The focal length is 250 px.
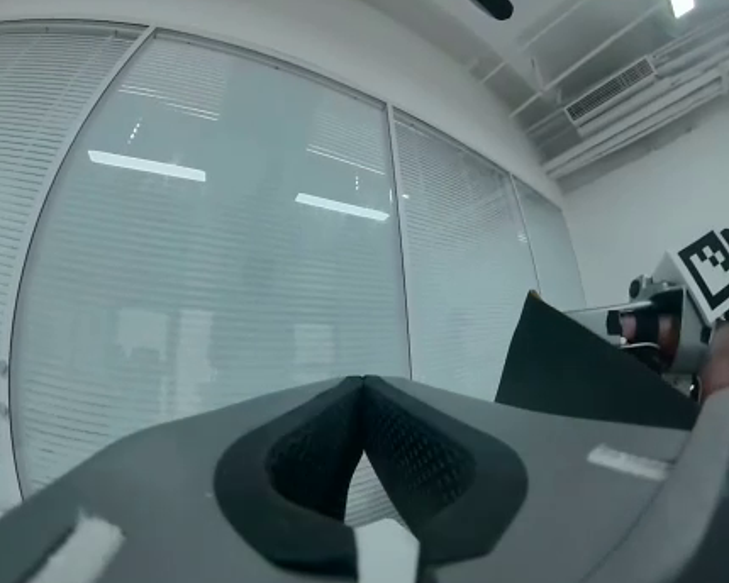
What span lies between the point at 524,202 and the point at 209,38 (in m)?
2.036

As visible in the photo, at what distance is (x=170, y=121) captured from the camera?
52.8 cm

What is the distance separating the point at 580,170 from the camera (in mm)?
2087

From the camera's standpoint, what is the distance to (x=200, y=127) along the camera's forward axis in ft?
1.890

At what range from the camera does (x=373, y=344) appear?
2.481 ft

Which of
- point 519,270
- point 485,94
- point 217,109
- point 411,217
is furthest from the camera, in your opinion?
point 485,94

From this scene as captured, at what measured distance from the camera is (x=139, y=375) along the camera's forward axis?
44.8cm

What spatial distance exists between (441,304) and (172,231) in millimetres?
870

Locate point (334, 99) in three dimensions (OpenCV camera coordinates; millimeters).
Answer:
(-124, -776, 855)

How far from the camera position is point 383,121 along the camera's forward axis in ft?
3.198

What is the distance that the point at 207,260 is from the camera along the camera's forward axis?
0.560m

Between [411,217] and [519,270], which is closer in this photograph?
[411,217]

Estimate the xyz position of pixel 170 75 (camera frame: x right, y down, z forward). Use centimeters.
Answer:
(-63.9, -66.9, 52.5)

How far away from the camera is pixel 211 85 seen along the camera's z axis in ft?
1.963

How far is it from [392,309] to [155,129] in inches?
35.08

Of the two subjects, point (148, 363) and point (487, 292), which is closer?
point (148, 363)

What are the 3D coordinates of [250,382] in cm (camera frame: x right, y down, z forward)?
(-26.6, 21.9, 57.1)

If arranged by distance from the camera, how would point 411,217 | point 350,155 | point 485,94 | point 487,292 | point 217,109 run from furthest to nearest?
point 485,94, point 487,292, point 411,217, point 350,155, point 217,109

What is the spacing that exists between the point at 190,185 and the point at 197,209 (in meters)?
0.072

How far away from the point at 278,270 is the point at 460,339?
69.9cm

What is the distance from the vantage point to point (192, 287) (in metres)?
0.535

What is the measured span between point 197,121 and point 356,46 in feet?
3.344
